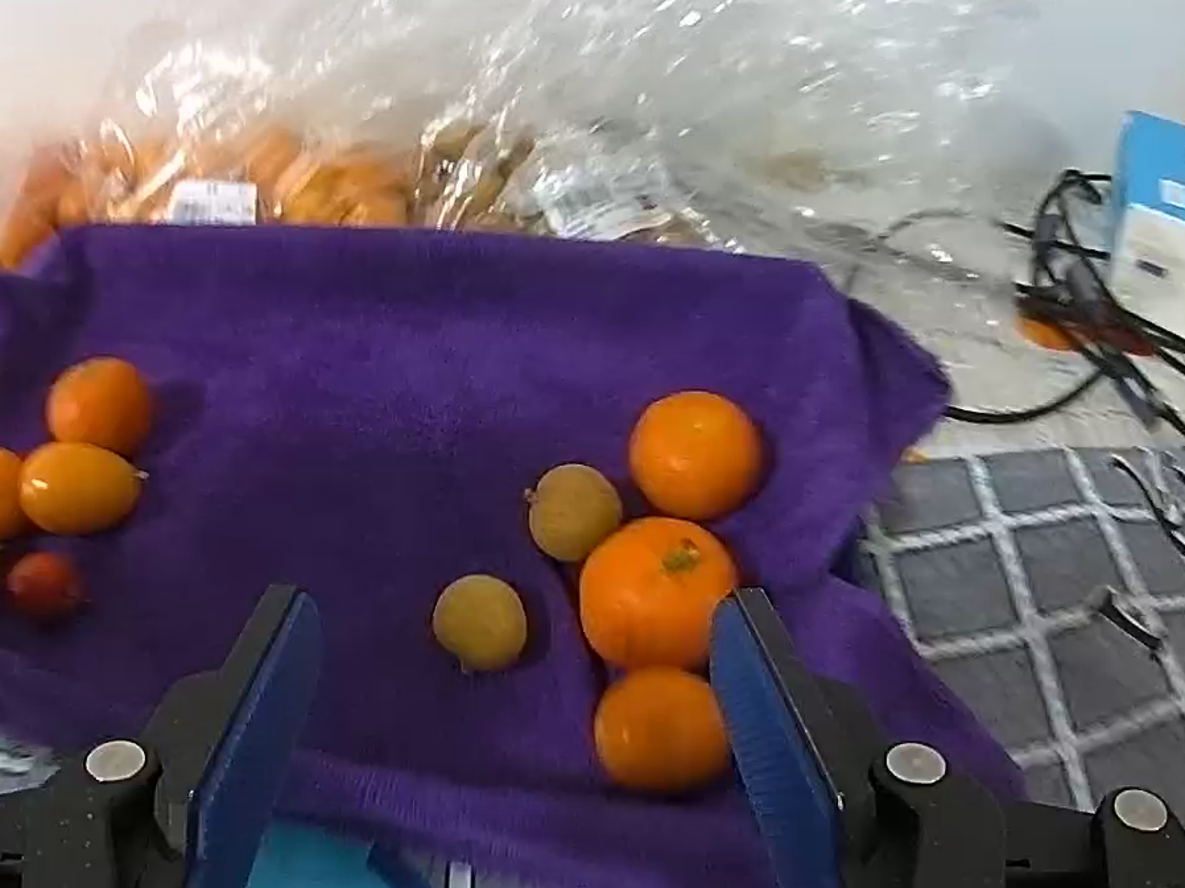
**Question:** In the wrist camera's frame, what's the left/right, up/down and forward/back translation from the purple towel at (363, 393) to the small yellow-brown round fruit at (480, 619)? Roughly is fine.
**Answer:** right: 5 cm, down: 6 cm, back: 9 cm

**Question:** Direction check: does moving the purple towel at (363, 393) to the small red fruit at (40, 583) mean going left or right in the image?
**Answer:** left

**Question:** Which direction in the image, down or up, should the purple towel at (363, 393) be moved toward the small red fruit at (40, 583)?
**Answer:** down

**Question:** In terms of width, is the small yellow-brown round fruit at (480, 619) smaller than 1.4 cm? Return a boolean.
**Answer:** false

